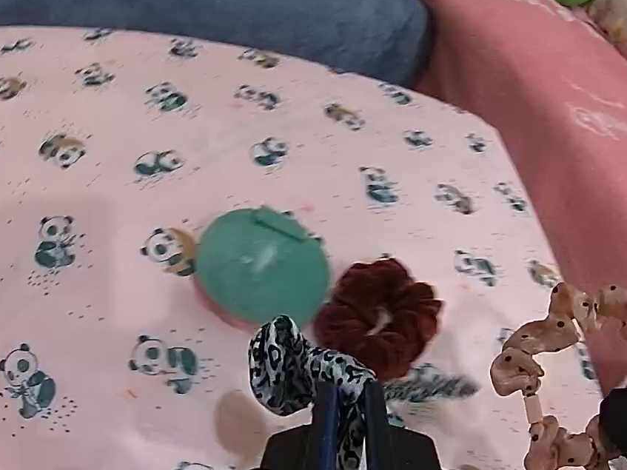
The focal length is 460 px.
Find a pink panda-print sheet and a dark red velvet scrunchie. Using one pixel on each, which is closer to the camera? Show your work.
Pink panda-print sheet: at (1, 361), depth ≈ 17.6 cm
Dark red velvet scrunchie: at (379, 287), depth ≈ 26.1 cm
Comparison: 17.6 < 26.1
Closer to the camera: pink panda-print sheet
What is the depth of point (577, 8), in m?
1.00
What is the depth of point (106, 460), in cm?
17.8
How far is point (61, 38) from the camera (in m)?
0.31
